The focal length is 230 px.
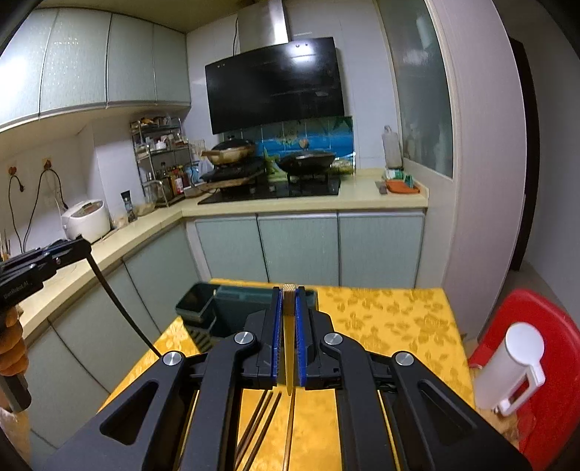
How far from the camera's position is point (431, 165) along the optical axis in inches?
30.43

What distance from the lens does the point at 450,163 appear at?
0.568 m

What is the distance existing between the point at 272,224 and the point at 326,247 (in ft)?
0.859

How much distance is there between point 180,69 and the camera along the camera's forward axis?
1199 mm

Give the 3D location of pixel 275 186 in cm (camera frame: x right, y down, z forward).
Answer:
(-8.1, -27.6, 126.5)

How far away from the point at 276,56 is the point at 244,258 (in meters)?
1.196

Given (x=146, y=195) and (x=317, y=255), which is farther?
(x=146, y=195)

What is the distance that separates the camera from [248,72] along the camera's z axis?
1121 mm

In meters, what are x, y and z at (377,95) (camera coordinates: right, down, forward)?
(0.535, -0.855, 1.134)

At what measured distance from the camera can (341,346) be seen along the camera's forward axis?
70 mm

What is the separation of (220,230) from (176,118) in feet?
3.268

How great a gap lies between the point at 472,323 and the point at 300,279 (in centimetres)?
86.7

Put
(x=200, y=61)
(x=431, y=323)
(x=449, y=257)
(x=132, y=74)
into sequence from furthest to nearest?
(x=200, y=61), (x=132, y=74), (x=449, y=257), (x=431, y=323)

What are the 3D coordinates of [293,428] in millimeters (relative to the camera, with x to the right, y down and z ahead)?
(6, 288, 251)

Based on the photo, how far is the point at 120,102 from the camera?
81.0 cm

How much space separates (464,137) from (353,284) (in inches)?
32.14

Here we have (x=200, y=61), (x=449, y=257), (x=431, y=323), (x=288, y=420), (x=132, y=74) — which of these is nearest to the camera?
(x=288, y=420)

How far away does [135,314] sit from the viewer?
2.596 ft

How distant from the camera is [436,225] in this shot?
72.7 cm

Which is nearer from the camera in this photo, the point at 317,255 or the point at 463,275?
the point at 463,275

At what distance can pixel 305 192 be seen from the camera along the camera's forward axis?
3.522ft

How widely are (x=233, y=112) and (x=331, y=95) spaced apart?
1.992ft

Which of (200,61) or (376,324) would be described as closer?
(376,324)
